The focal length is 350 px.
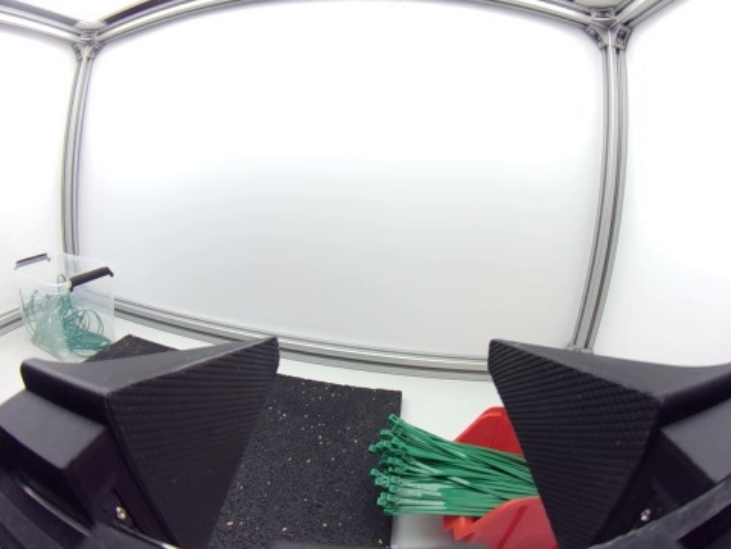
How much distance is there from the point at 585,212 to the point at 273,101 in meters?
0.662

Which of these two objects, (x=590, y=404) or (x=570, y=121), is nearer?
(x=590, y=404)

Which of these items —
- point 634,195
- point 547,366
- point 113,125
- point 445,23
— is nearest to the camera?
point 547,366

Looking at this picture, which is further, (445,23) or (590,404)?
(445,23)

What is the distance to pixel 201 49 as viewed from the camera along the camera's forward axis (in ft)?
1.978

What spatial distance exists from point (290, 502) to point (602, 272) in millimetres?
647

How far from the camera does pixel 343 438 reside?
44.7 cm

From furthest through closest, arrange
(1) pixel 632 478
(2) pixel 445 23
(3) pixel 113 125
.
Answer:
1. (3) pixel 113 125
2. (2) pixel 445 23
3. (1) pixel 632 478

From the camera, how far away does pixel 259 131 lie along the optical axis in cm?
63.3

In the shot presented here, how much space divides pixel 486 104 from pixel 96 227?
1018mm

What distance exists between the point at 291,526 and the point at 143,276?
2.350 ft

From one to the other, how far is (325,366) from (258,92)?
1.869ft

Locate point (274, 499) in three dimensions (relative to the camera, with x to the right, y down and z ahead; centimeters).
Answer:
(-10.6, 25.6, 32.5)

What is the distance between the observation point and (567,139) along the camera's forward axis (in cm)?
55.1

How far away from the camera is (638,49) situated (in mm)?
385

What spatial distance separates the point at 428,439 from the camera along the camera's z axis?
0.342 m

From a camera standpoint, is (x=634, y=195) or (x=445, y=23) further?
(x=445, y=23)

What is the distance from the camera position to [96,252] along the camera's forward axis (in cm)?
76.8

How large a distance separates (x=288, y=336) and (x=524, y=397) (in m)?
0.664

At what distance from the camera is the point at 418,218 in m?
0.631

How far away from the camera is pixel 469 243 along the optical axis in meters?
0.628

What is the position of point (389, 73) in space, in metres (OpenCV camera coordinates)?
(0.040, -0.375, 0.573)

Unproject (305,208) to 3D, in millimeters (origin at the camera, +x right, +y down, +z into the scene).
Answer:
(-117, -127, 656)
